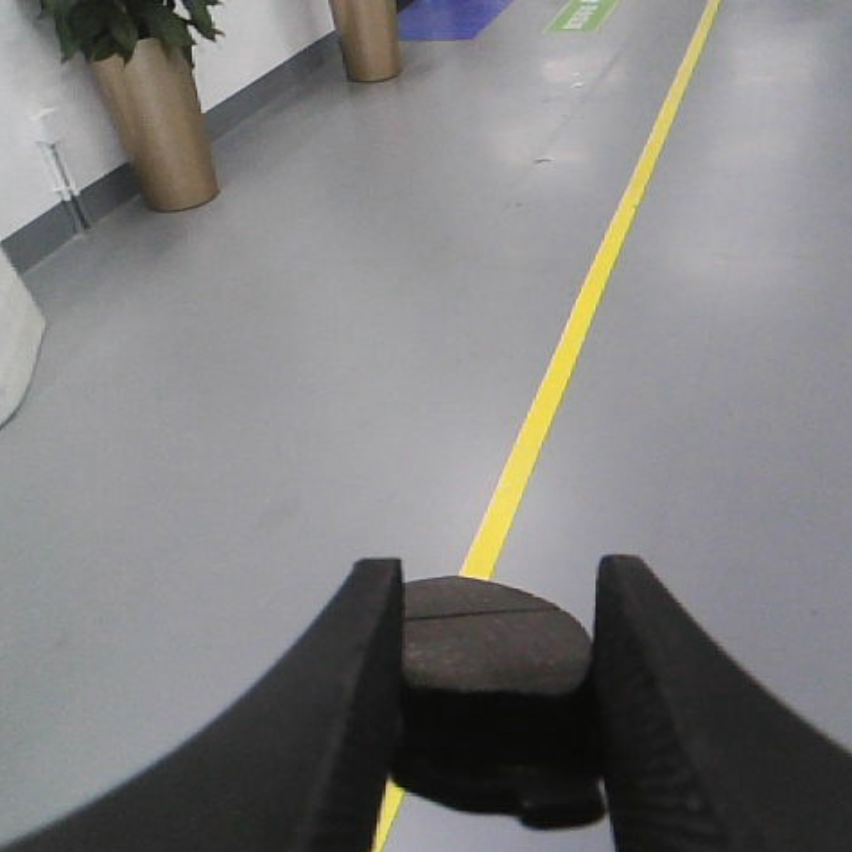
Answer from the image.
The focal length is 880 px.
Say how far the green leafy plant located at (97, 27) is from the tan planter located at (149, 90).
0.7 ft
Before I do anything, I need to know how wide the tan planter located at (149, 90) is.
0.8 ft
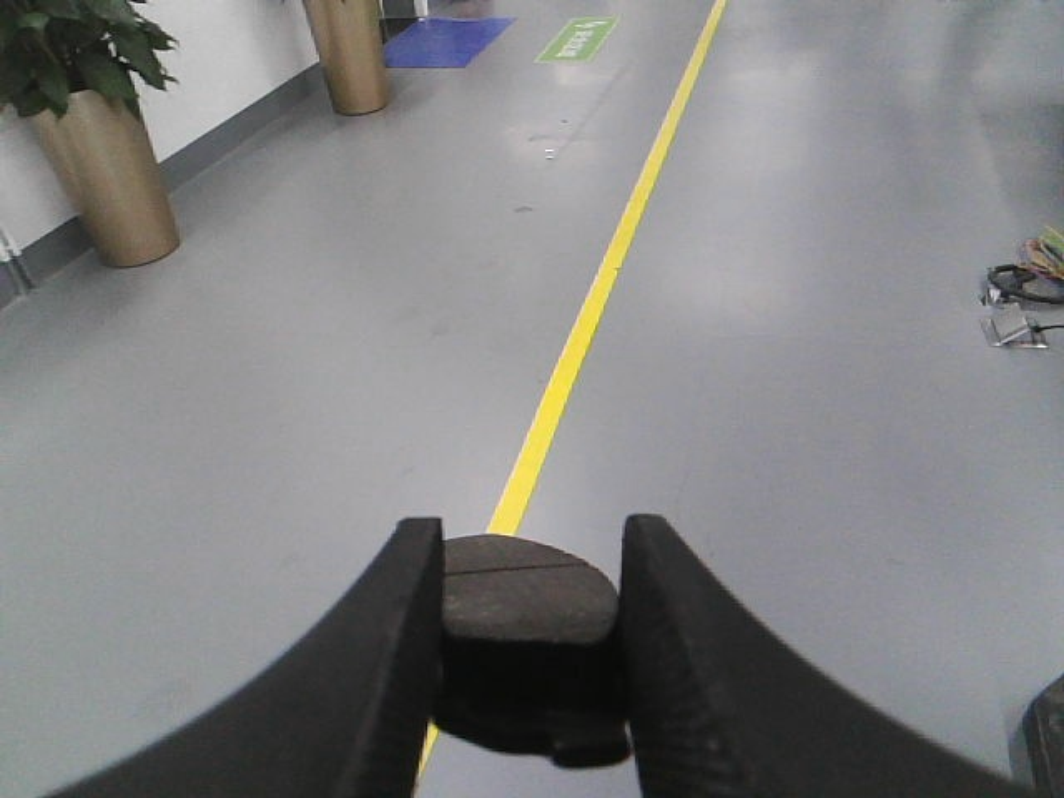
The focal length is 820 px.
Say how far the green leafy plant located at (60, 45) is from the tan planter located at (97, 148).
0.8 ft
